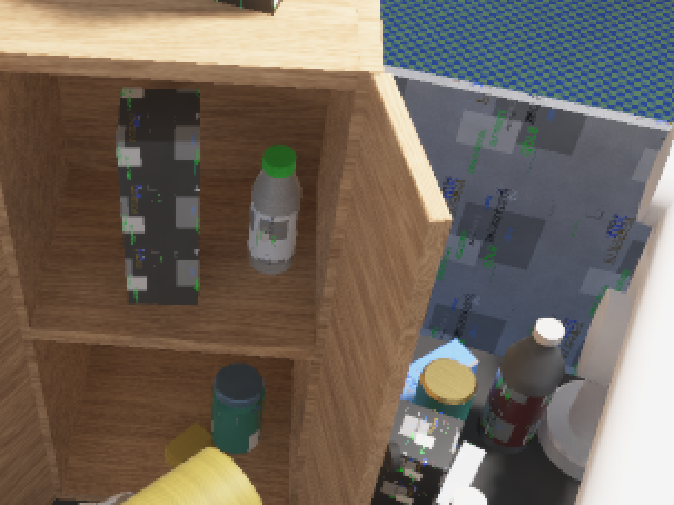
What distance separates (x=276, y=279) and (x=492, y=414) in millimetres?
396

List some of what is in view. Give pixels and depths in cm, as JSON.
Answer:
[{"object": "box", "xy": [161, 194], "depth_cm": 84.4}, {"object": "bottle", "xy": [523, 388], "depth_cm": 118.5}, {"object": "jar", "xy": [236, 408], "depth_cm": 113.8}]

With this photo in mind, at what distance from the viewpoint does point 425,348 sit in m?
1.382

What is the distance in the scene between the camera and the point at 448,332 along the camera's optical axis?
188.4cm

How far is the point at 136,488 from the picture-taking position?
1.166 metres

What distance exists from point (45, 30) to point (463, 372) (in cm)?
68.7

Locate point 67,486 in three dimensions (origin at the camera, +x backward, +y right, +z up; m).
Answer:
(-1.155, -0.320, -0.280)

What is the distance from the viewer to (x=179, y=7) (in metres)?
0.736

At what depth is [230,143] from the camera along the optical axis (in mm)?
1043

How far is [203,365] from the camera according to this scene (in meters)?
1.298

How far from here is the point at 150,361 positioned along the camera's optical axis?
129.2cm

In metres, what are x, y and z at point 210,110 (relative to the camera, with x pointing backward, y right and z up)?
(-1.010, -0.128, 0.144)

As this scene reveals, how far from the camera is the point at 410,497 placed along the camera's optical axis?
1.048m

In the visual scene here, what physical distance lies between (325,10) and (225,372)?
1.733ft
